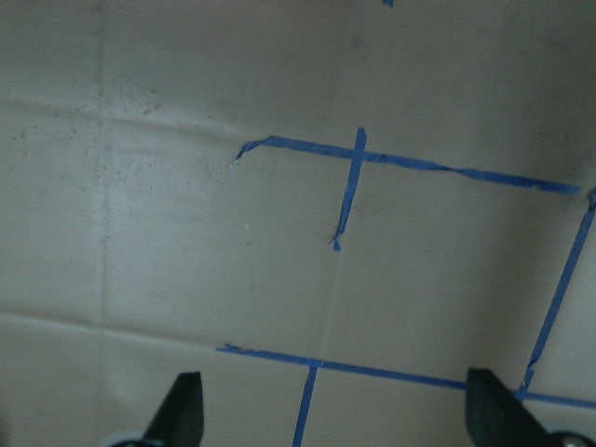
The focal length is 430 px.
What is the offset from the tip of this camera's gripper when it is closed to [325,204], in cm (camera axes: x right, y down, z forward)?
(1.4, -7.7, 27.7)

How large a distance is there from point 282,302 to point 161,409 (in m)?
0.35

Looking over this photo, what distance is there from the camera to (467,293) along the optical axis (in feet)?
1.51

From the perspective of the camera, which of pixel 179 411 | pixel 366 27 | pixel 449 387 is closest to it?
pixel 179 411

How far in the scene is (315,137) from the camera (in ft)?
1.37

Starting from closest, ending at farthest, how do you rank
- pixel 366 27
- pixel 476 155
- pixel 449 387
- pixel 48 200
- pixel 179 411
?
pixel 179 411
pixel 366 27
pixel 476 155
pixel 48 200
pixel 449 387

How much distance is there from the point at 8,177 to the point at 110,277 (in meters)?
0.14

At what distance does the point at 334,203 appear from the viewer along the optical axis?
1.432 ft

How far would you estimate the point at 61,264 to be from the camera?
467 millimetres

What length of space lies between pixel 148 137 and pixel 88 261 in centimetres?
15.3

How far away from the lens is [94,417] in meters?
0.53

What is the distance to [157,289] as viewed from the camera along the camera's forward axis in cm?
47.2

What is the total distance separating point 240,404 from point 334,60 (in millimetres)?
396

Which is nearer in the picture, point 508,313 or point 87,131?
point 87,131

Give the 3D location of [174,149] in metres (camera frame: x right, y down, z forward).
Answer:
(-0.123, -0.073, 0.426)

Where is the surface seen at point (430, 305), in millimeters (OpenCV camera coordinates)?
(141, 89, 466)

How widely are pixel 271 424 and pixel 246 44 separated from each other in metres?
0.42

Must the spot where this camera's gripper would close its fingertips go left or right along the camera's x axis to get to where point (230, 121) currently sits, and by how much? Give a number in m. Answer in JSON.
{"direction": "left", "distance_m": 0.078}

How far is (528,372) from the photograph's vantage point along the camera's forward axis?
0.49m

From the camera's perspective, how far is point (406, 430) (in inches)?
20.35

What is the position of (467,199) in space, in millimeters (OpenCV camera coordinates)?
(167, -24, 430)

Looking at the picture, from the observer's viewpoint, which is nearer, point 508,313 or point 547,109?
point 547,109

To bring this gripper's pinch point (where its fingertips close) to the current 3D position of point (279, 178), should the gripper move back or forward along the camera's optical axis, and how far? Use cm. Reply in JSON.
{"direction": "forward", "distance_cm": 27.0}

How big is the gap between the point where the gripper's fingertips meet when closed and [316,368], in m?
0.35

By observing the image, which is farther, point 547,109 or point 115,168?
point 115,168

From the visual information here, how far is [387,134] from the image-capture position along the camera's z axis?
41.4 cm

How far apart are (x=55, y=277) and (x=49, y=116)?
173mm
